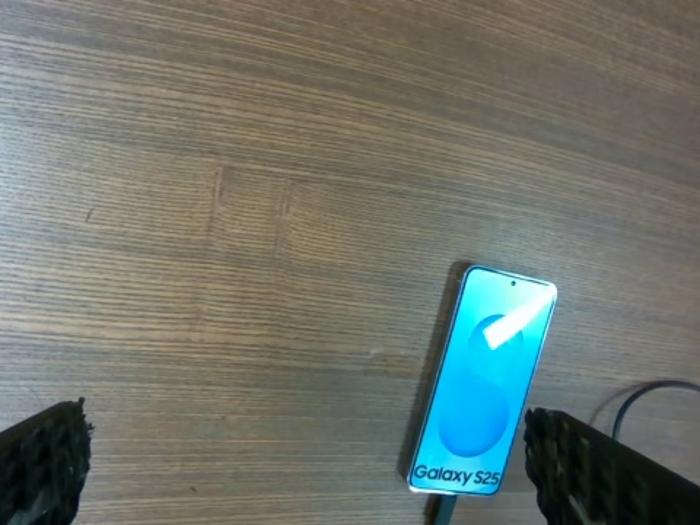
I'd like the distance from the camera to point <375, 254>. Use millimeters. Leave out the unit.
277
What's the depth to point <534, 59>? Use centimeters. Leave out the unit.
30
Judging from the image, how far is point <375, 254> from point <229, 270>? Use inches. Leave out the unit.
3
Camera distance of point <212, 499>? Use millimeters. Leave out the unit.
262
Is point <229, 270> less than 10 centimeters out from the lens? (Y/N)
N.
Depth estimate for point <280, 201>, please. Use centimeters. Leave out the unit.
25
